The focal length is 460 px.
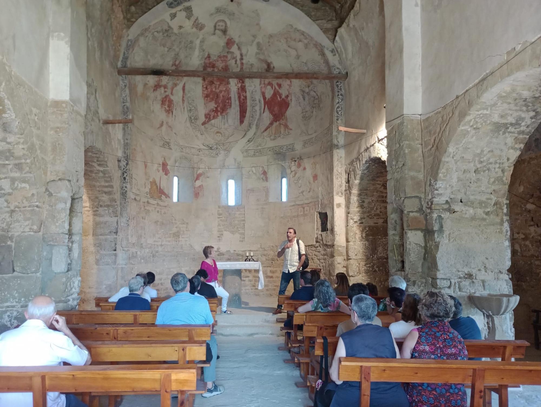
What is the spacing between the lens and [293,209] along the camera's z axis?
45.4 ft

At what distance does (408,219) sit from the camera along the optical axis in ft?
23.0

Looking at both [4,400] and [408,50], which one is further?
[408,50]

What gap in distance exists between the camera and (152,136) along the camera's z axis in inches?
505

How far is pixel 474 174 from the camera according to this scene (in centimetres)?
663

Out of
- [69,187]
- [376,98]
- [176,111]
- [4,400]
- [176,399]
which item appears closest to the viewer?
[4,400]

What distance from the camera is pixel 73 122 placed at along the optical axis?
23.8ft

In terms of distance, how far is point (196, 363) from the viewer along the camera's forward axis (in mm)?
4668

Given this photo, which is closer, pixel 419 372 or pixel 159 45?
pixel 419 372

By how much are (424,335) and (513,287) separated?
25.9 feet

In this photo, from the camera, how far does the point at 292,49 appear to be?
42.1 feet

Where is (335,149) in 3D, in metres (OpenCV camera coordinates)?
(1.68, -1.40, 11.94)

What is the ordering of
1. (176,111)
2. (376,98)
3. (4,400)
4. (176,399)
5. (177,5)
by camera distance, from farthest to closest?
(176,111) → (177,5) → (376,98) → (176,399) → (4,400)

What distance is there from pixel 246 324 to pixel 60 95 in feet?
16.6

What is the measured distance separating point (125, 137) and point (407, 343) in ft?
30.9

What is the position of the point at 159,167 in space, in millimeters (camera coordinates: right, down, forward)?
(-3165, -1033, 13117)

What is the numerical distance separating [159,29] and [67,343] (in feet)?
34.1

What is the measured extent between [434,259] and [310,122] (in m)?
7.75

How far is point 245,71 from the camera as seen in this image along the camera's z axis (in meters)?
12.5

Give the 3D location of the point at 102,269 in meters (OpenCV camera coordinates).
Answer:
(-3.97, 1.56, 10.85)

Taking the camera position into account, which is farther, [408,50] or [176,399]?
[408,50]

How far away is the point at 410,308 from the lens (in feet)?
13.2

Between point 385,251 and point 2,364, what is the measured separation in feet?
31.1
